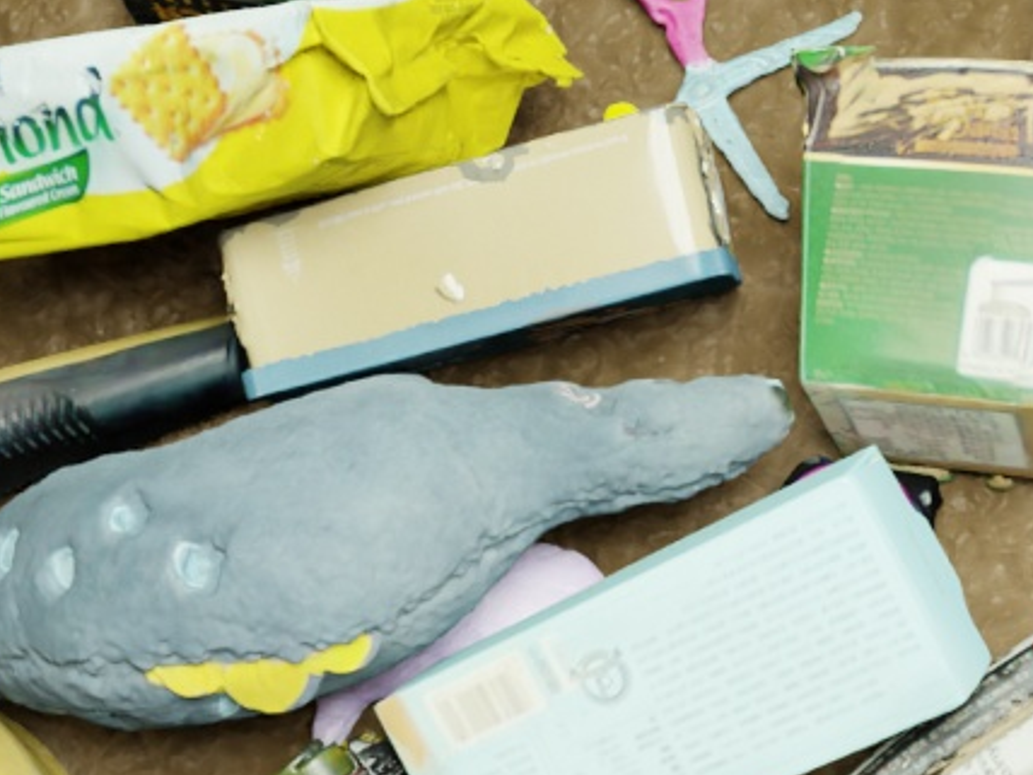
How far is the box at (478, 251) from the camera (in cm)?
75.5
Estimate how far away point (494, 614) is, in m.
0.728
